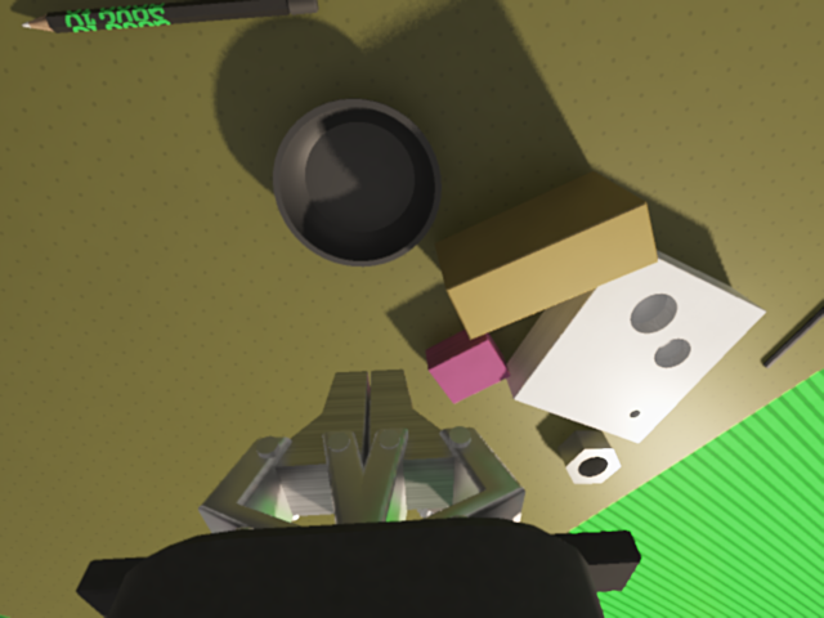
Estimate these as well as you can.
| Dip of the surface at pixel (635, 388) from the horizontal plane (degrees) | 0 |
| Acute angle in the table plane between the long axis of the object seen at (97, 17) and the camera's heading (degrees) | 89 |
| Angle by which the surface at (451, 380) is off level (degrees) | 0 |
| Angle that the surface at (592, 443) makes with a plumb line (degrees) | 2 |
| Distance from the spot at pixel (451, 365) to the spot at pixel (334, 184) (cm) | 13 |
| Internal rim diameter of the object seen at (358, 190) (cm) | 8 |
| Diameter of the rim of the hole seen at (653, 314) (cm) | 3 |
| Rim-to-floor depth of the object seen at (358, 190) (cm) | 2 |
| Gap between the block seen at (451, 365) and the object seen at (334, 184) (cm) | 8 |
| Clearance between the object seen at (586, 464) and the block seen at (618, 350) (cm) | 2 |
